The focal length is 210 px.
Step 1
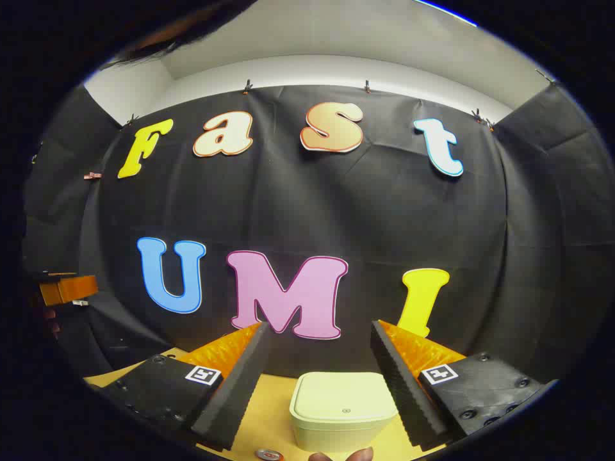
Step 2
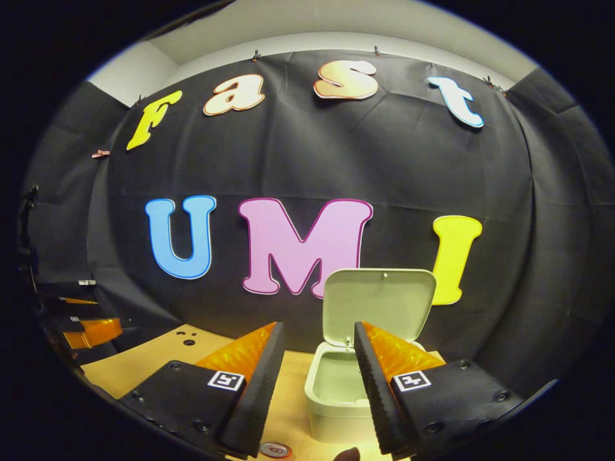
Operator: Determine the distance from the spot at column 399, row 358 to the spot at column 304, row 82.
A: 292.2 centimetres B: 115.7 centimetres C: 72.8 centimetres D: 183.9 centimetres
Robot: C
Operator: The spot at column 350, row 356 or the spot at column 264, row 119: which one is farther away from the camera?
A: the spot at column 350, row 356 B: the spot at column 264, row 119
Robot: B
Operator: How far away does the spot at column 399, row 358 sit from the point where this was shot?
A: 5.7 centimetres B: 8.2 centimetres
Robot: B
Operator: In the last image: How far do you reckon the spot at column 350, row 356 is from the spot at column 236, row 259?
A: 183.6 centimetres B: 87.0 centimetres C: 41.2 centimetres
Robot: C
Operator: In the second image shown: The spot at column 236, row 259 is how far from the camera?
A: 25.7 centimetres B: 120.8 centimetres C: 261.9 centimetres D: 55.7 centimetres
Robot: D
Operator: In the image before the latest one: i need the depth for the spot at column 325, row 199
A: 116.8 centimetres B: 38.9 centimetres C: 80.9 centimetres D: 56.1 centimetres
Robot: D
